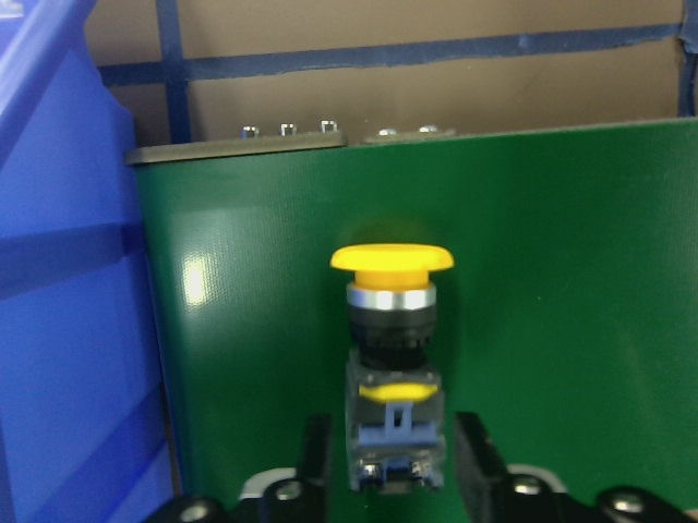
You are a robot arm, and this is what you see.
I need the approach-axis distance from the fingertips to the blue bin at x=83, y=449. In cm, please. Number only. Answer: 0.7
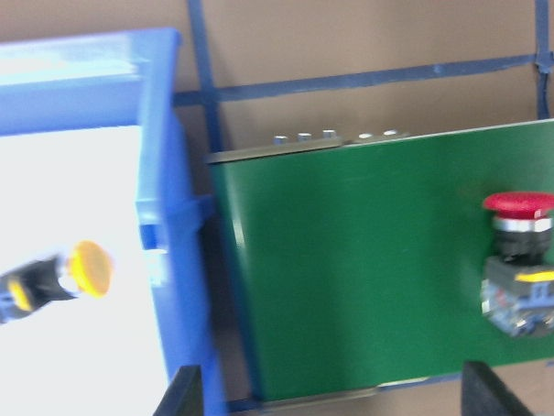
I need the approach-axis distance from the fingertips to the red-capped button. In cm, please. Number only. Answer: 8.4
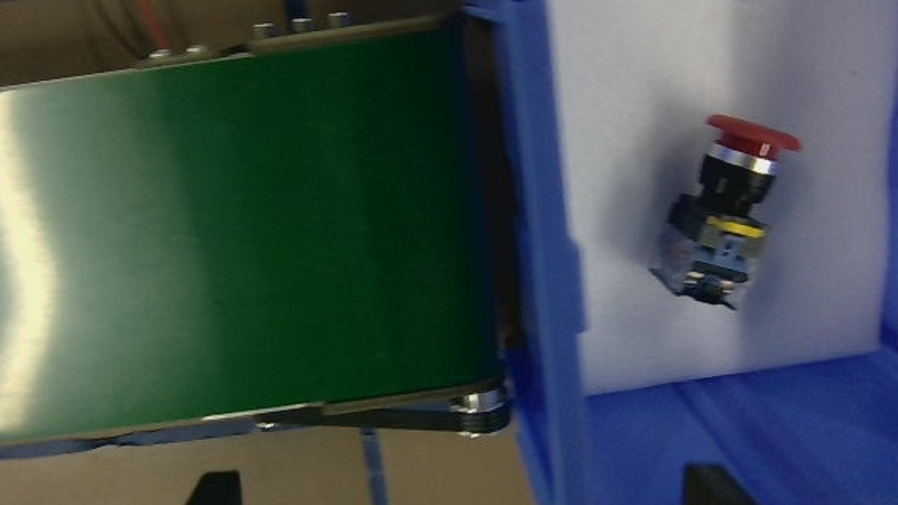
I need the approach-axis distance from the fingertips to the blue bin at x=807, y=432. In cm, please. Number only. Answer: 15.6
